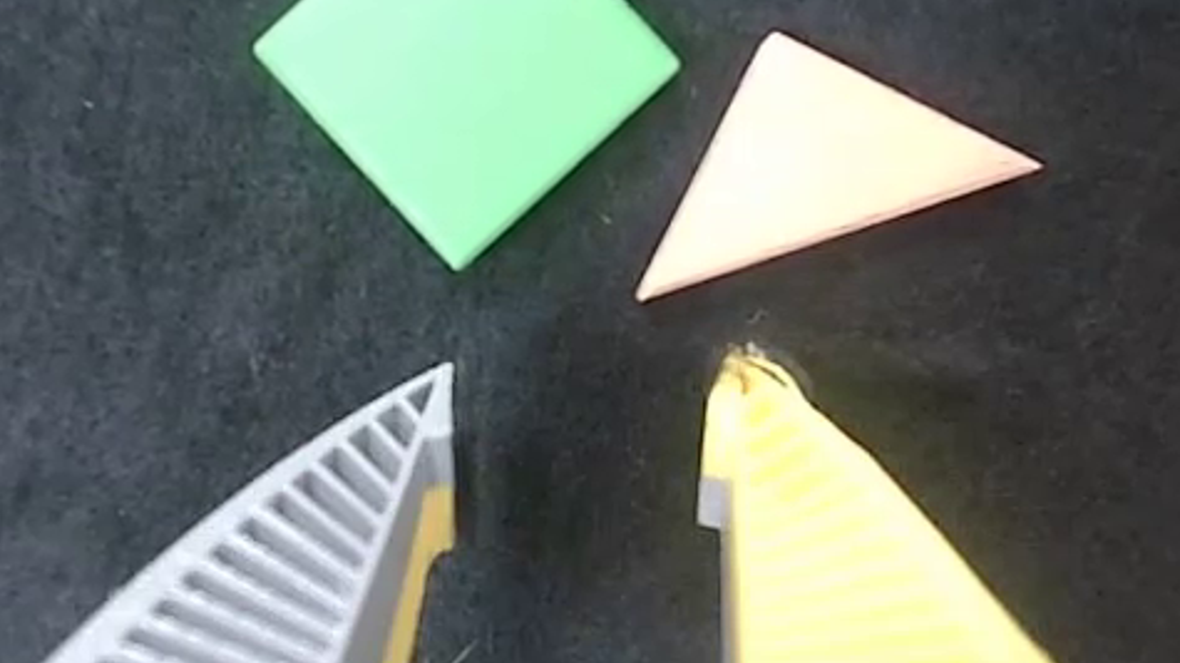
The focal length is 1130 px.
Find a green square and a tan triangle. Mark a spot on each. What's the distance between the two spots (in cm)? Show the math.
Green square: at (465, 55), depth ~ 12.8 cm
Tan triangle: at (826, 155), depth ~ 13.0 cm
Offset in the image plane ~ 4.3 cm
Depth offset = 13.0 - 12.8 = 0.2 cm
Total distance = sqrt(offset in the image plane**2 + depth offset**2) = sqrt(4.3**2 + 0.2**2) = 4.3 cm
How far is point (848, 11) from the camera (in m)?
0.138
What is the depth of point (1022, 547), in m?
0.140
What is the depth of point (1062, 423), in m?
0.139
